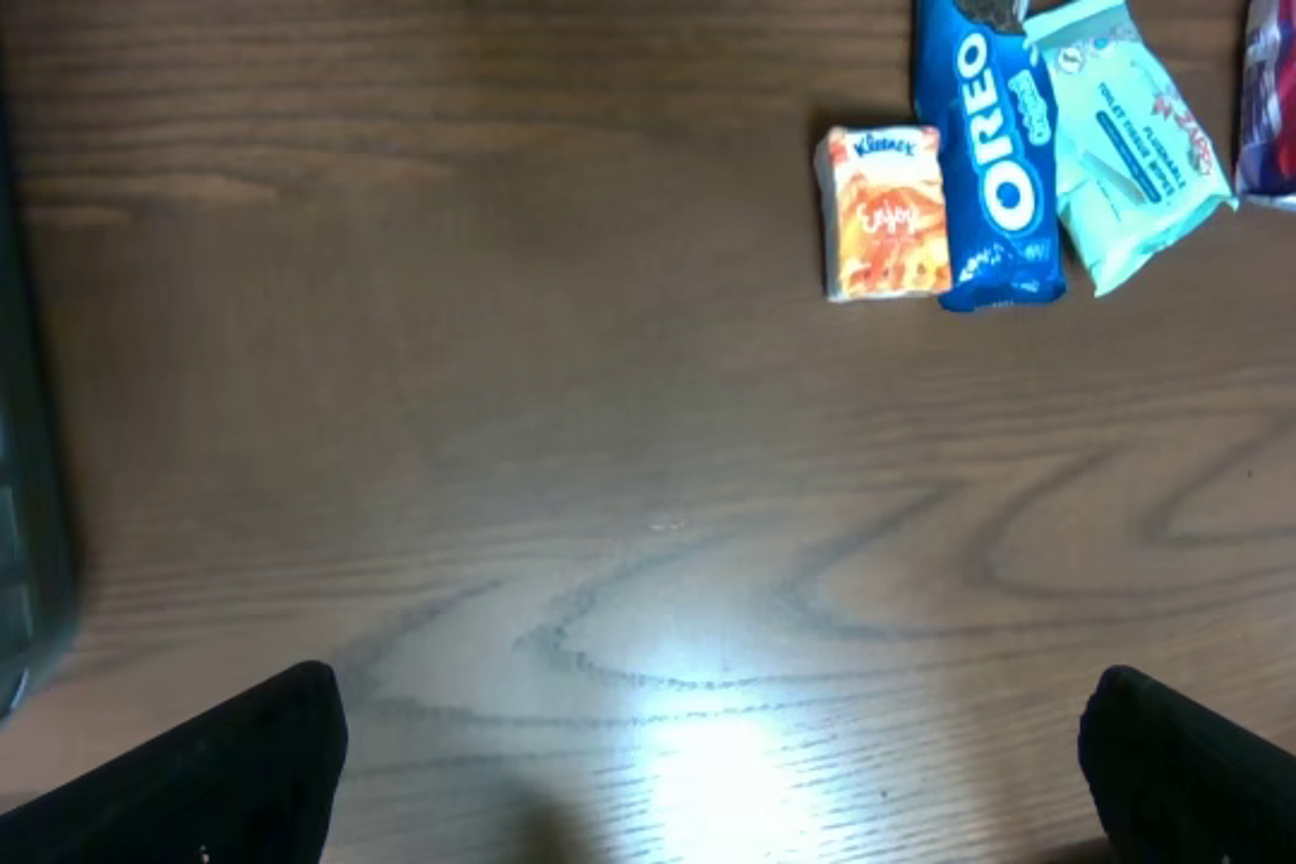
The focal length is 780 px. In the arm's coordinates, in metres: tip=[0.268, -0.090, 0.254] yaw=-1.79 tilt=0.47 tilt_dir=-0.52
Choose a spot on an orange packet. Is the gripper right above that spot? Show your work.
Orange packet: at (877, 164)
Spot straight below the gripper: (618, 499)
Offset right in the image ≈ 0.108 m
Offset up in the image ≈ 0.148 m
Image right, in the arm's axes = (cos(yaw), sin(yaw)) = (cos(-1.79), sin(-1.79)) = (-0.217, -0.976)
Image up, in the arm's axes = (-sin(yaw), cos(yaw)) = (0.976, -0.217)
Move = offset right * image right + offset up * image up = 0.108 * (-0.217, -0.976) + 0.148 * (0.976, -0.217) = (0.121, -0.138) m
Target = tip + move = (0.268, -0.090) + (0.121, -0.138) = (0.389, -0.228) m
Length of the move = sqrt(0.121^2 + (-0.138)^2) = 0.184 m
Lined up (within 0.02 m)? 0.184 >= 0.02, so no
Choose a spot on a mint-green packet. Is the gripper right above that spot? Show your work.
Mint-green packet: at (1143, 188)
Spot straight below the gripper: (618, 499)
Offset right in the image ≈ 0.231 m
Offset up in the image ≈ 0.144 m
Image right, in the arm's axes = (cos(yaw), sin(yaw)) = (cos(-1.79), sin(-1.79)) = (-0.217, -0.976)
Image up, in the arm's axes = (-sin(yaw), cos(yaw)) = (0.976, -0.217)
Move = offset right * image right + offset up * image up = 0.231 * (-0.217, -0.976) + 0.144 * (0.976, -0.217) = (0.090, -0.257) m
Target = tip + move = (0.268, -0.090) + (0.090, -0.257) = (0.358, -0.347) m
Length of the move = sqrt(0.090^2 + (-0.257)^2) = 0.272 m
Lined up (within 0.02 m)? 0.272 >= 0.02, so no
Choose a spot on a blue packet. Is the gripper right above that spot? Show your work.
Blue packet: at (982, 80)
Spot straight below the gripper: (618, 499)
Offset right in the image ≈ 0.156 m
Offset up in the image ≈ 0.187 m
Image right, in the arm's axes = (cos(yaw), sin(yaw)) = (cos(-1.79), sin(-1.79)) = (-0.217, -0.976)
Image up, in the arm's axes = (-sin(yaw), cos(yaw)) = (0.976, -0.217)
Move = offset right * image right + offset up * image up = 0.156 * (-0.217, -0.976) + 0.187 * (0.976, -0.217) = (0.149, -0.193) m
Target = tip + move = (0.268, -0.090) + (0.149, -0.193) = (0.417, -0.283) m
Length of the move = sqrt(0.149^2 + (-0.193)^2) = 0.244 m
Lined up (within 0.02 m)? 0.244 >= 0.02, so no
